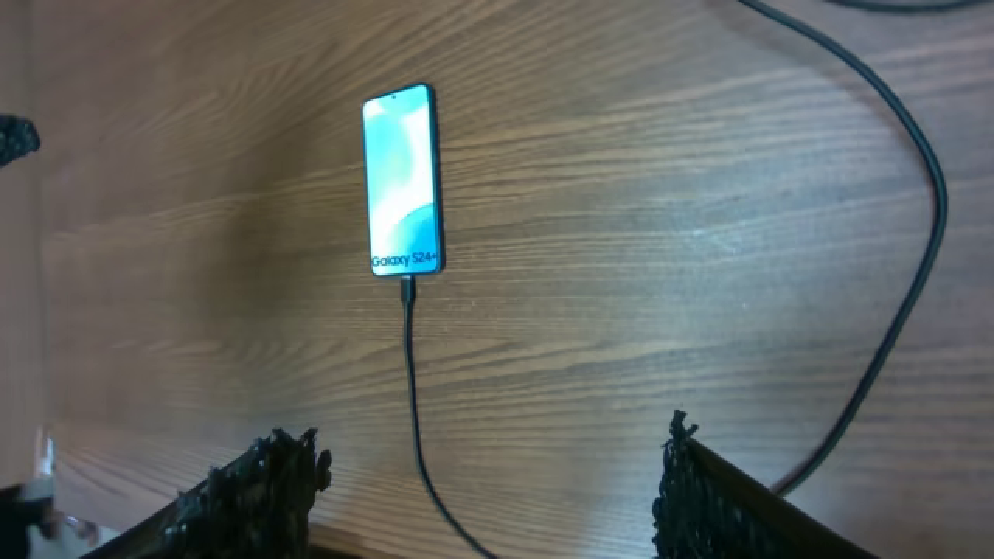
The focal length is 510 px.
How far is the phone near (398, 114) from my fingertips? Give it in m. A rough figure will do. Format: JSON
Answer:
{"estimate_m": 0.38}
